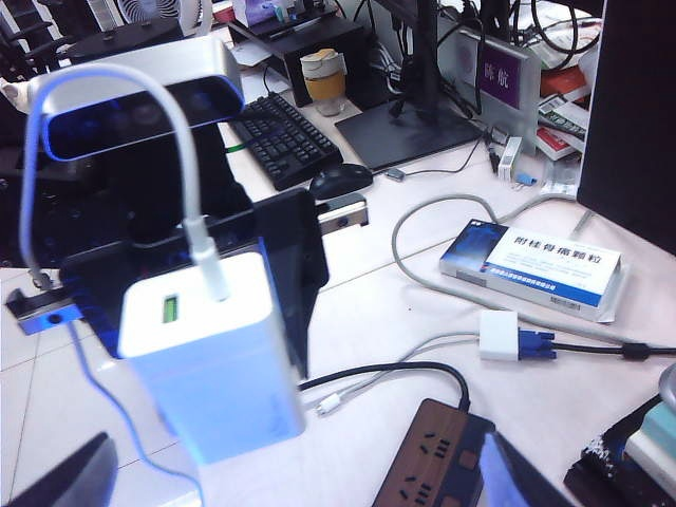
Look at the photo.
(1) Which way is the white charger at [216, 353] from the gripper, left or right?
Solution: Should be left.
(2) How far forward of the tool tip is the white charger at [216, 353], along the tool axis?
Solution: That'd be 4.4 cm.
